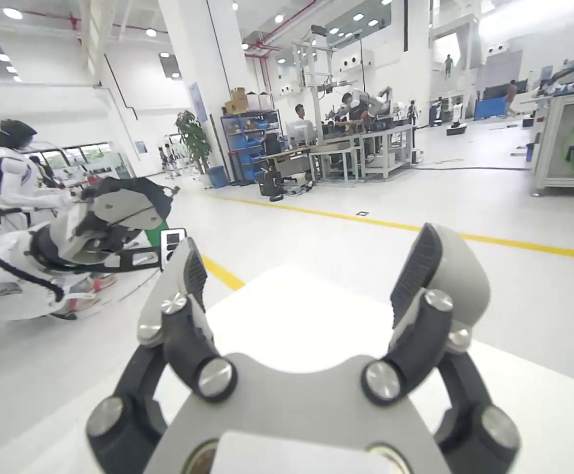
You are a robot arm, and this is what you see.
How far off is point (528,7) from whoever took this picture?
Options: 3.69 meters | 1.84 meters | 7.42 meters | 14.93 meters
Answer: 3.69 meters
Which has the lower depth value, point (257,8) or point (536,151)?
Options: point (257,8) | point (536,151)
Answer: point (536,151)
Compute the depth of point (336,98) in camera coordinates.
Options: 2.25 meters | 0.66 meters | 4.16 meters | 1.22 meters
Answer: 4.16 meters
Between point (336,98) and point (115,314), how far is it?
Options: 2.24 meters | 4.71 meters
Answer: 4.71 meters
